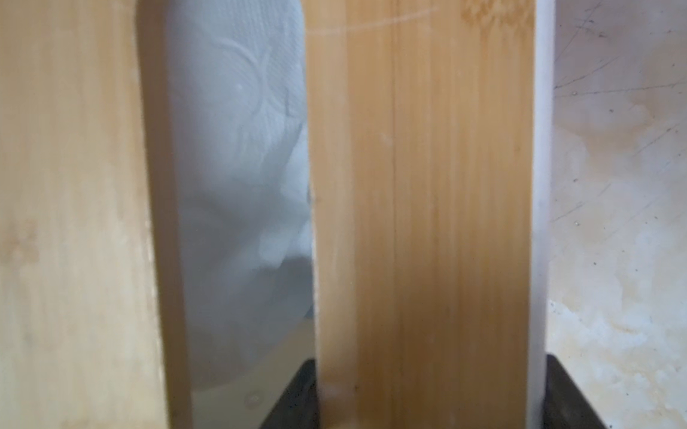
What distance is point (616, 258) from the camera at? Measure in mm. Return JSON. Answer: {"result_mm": 179}
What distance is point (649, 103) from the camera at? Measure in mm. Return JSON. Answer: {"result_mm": 154}
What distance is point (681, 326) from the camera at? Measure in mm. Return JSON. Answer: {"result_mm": 185}
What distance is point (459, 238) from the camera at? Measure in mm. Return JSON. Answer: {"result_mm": 76}
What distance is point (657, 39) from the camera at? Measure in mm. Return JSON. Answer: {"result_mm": 146}
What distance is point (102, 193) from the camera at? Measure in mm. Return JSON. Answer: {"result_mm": 92}
